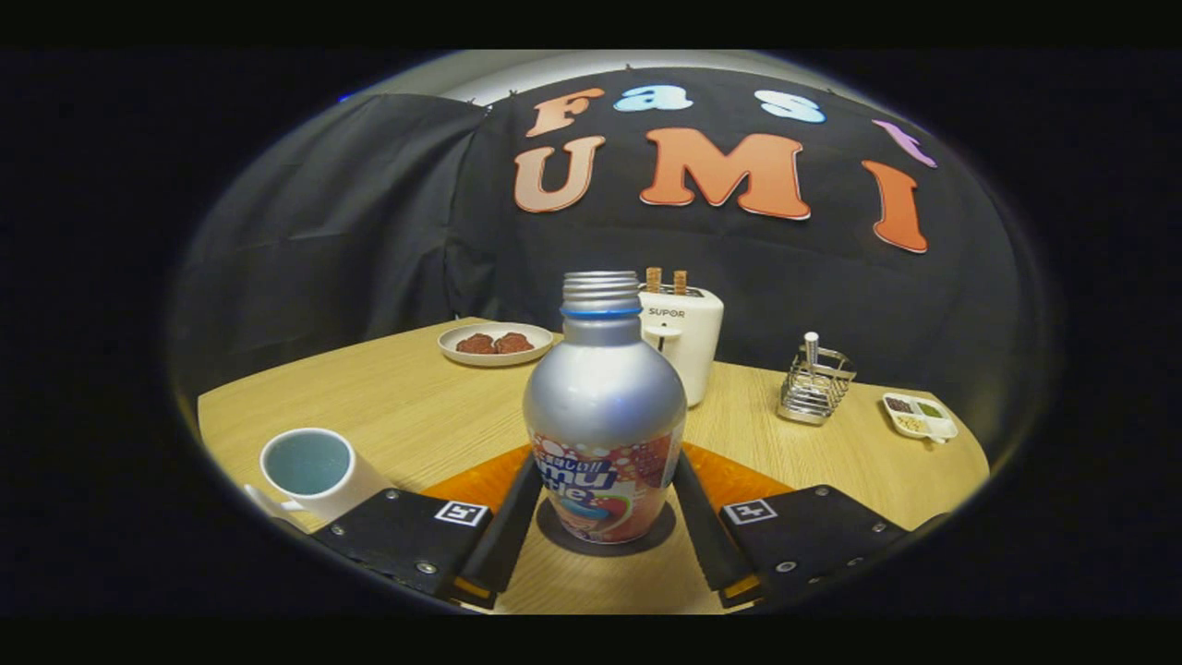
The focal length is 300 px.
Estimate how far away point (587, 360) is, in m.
0.104
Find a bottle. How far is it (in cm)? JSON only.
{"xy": [605, 406], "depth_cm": 9.8}
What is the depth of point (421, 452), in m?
0.245
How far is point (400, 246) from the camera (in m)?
0.762
